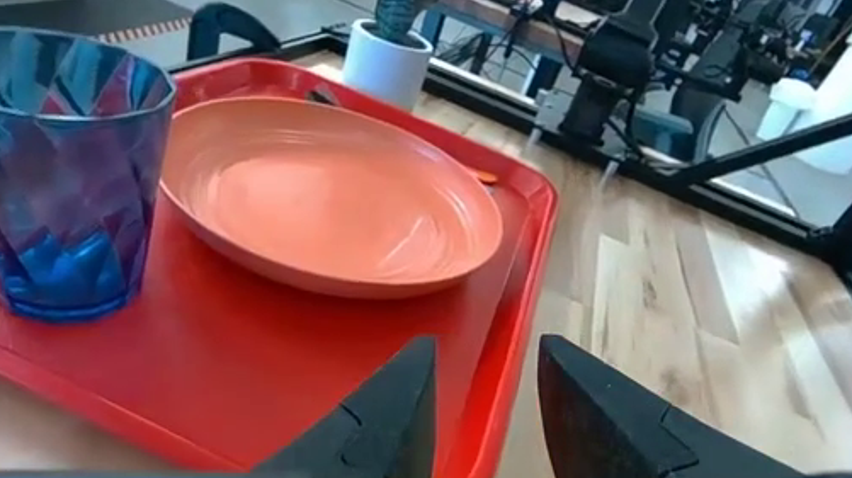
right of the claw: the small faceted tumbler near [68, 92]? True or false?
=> False
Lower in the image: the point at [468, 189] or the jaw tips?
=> The jaw tips
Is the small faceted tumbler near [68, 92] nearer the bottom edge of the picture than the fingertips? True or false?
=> False
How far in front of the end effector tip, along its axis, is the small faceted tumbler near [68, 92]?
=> Roughly 17.3 cm
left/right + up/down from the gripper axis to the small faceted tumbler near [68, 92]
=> Left: 18.8 cm, then up: 4.5 cm
